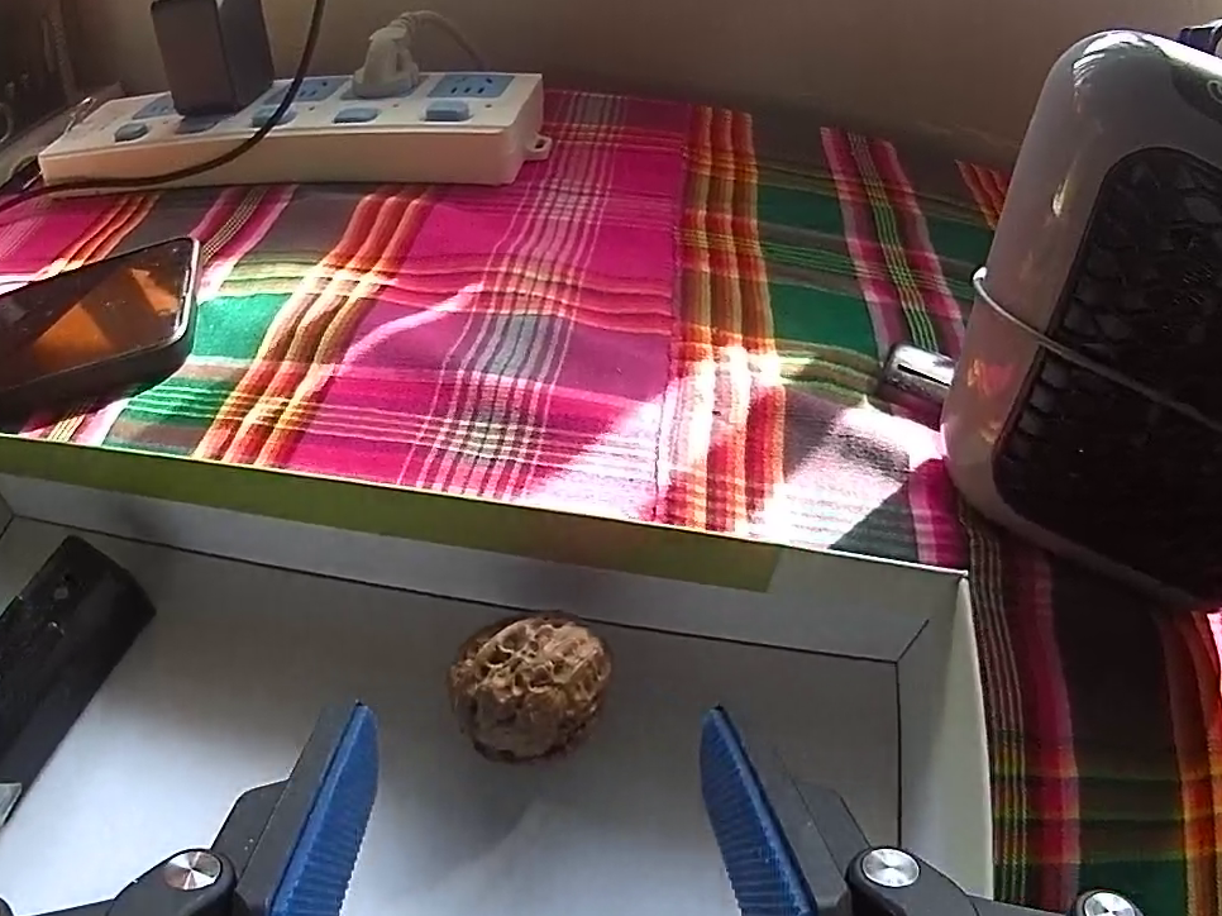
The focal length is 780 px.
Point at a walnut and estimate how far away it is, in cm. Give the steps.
Position in the image: (526, 687)
Opposite edges: (454, 707), (609, 666)
Span in the image = sqrt((609 - 454)^2 + (707 - 666)^2) = 160 px
Actual span ≈ 2.8 cm
Depth = focal length * actual span / span in the image = 780 * 2.8 / 160 = 13.7 cm
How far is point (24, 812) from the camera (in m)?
0.138
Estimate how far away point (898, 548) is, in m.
0.181
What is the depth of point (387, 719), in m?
0.153
